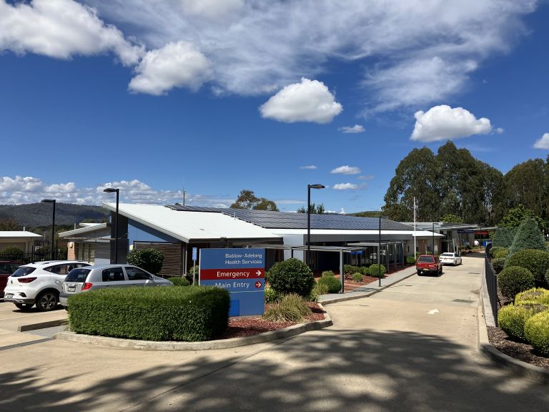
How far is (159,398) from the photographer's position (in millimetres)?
5750

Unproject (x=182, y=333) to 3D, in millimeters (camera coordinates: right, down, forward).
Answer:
(-1915, 2660, 8750)

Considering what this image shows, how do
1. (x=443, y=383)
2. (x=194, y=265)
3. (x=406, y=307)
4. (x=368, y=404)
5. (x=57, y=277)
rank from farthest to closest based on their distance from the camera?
(x=194, y=265)
(x=406, y=307)
(x=57, y=277)
(x=443, y=383)
(x=368, y=404)

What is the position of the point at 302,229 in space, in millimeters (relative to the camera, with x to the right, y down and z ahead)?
(2277, 1981, 34719)

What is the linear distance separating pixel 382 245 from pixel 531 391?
32.1 meters

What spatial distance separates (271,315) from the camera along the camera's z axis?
37.4 ft

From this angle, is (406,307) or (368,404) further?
(406,307)

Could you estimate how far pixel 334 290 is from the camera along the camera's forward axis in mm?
21609

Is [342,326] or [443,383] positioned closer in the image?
[443,383]

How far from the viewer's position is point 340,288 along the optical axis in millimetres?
22062

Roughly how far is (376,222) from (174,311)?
1822 inches

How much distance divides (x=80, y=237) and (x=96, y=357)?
2403cm

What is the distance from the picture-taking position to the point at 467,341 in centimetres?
1041

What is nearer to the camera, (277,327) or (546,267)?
(277,327)

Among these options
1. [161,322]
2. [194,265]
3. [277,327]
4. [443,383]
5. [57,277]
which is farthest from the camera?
[194,265]

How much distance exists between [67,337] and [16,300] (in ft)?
18.6

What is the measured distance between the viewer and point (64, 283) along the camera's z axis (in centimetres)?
1245

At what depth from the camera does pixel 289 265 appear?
14.5 m

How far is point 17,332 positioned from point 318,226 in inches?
1183

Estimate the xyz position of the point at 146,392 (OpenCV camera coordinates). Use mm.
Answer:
(-1818, 2653, 5980)

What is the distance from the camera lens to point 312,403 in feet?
18.3

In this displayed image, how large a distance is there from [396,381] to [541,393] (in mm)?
2051

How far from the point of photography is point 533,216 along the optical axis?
7131 centimetres
